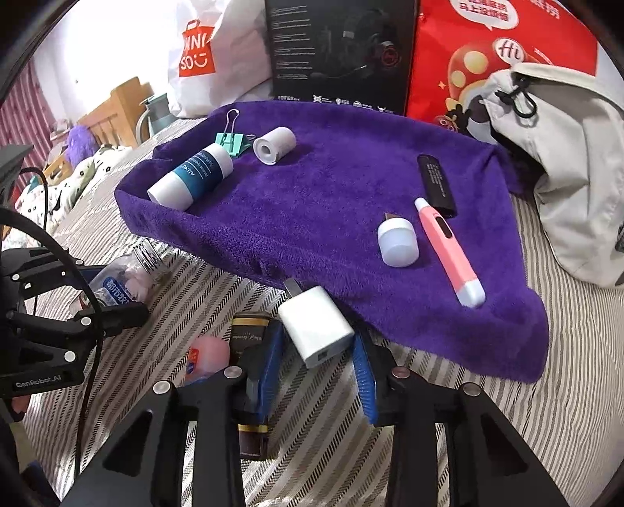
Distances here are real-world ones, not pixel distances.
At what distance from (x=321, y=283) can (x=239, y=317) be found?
0.162ft

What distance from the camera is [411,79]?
0.208 meters

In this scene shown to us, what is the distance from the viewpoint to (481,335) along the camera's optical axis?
0.087 m

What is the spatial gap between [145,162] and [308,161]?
17.2 cm

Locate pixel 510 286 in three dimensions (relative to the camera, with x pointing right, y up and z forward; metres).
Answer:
(0.104, -0.011, 0.098)

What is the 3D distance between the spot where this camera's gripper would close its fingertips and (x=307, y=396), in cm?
3.7

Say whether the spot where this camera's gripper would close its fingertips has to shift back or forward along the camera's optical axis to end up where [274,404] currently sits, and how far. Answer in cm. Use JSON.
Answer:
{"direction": "back", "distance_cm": 2.5}

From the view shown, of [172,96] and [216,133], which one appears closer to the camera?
[216,133]

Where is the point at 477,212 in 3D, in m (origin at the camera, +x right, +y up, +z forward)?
(0.134, 0.044, 0.164)

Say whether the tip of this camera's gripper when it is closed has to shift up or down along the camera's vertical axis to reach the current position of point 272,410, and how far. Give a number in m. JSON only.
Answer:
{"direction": "down", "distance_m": 0.035}

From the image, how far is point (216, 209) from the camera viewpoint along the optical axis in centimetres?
17.9

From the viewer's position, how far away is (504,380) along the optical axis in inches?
3.80

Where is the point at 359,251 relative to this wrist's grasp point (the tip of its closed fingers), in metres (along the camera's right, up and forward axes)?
(0.026, 0.045, 0.020)

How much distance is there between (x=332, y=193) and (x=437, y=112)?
18.1 centimetres

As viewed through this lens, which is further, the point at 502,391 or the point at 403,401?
the point at 502,391

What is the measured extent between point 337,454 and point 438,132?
275 mm

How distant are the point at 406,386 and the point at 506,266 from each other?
3.97 inches

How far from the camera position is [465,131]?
0.683 ft

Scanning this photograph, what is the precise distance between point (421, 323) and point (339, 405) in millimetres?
56

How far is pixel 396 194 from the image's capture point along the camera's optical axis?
0.179 metres

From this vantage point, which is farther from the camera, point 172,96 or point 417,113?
point 172,96

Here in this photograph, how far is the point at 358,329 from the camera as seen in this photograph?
0.348 ft

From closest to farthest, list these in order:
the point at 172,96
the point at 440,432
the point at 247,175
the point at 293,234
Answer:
the point at 440,432 < the point at 293,234 < the point at 247,175 < the point at 172,96

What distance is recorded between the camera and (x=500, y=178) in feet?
0.492

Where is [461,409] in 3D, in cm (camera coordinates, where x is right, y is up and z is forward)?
(4.5, -4.5, 5.5)

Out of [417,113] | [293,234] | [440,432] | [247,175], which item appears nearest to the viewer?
[440,432]

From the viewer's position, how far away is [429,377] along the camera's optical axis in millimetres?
106
